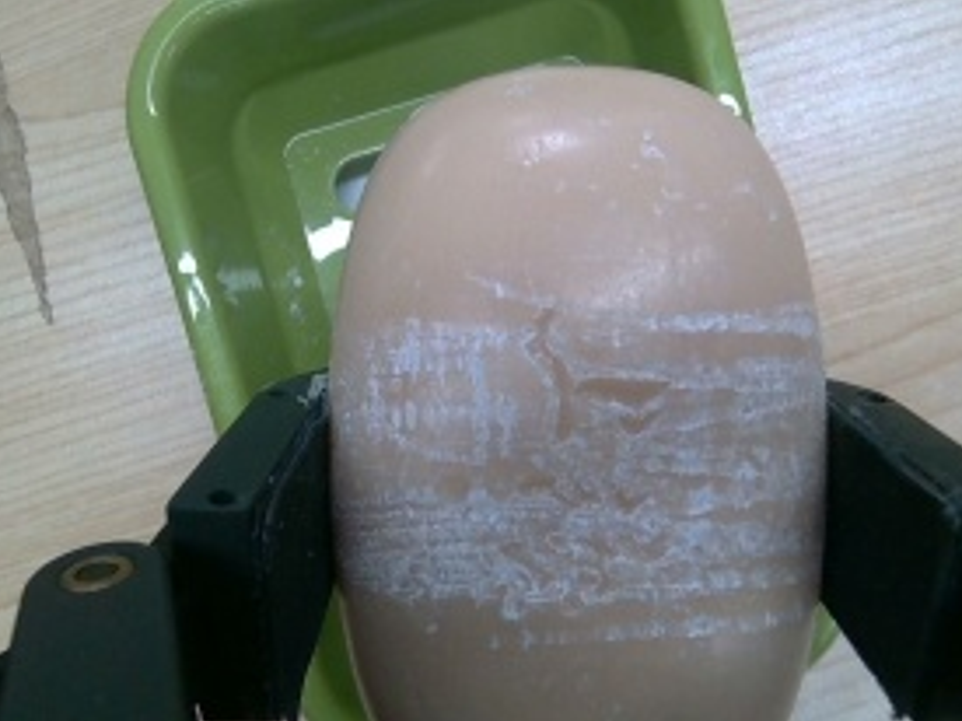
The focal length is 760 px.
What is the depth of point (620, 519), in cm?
7.3
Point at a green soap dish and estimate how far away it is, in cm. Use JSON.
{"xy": [281, 82], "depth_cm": 14.0}
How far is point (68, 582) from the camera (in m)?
0.067
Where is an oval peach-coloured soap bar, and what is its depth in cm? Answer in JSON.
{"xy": [578, 372], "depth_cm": 7.2}
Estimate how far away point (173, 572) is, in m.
0.070
